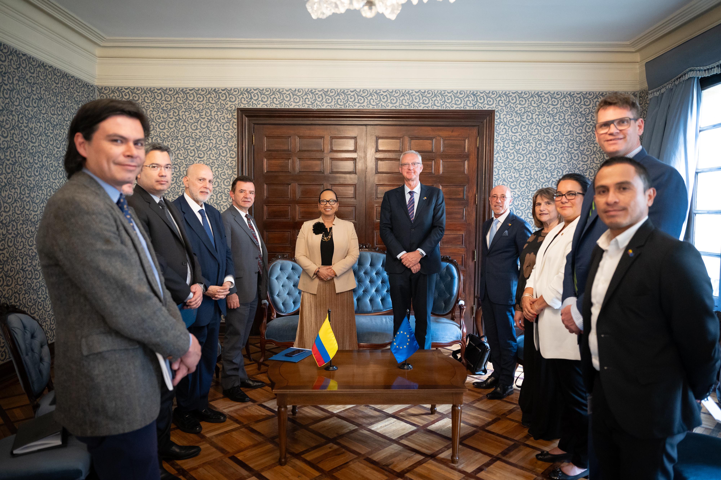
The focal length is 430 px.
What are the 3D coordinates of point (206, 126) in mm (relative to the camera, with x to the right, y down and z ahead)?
(-1770, -1297, 4953)

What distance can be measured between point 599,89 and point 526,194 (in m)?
1.43

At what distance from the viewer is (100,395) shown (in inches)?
48.3

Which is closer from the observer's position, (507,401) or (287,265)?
(507,401)

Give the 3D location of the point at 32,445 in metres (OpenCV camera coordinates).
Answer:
(-1.29, 0.81, 1.70)

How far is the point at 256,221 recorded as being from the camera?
5020mm

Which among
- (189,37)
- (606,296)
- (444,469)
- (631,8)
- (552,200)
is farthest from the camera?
(189,37)

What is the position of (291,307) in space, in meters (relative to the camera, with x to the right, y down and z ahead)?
(-0.71, 0.69, 4.42)

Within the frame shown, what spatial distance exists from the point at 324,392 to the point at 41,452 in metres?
1.26

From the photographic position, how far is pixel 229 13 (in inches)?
161

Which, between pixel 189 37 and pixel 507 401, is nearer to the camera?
pixel 507 401

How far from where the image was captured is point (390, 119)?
4.96 metres

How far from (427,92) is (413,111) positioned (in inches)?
10.8

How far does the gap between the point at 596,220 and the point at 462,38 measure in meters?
3.44

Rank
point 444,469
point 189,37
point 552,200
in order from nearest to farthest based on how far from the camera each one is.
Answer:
1. point 444,469
2. point 552,200
3. point 189,37

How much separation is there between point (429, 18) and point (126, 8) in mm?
2847

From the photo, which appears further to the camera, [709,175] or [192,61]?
[192,61]

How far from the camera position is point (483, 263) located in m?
3.66

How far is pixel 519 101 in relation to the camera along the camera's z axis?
16.3 ft

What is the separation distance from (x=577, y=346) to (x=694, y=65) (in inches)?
129

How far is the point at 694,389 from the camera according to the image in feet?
4.60

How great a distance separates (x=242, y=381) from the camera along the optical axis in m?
3.56

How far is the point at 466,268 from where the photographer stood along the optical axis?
506cm
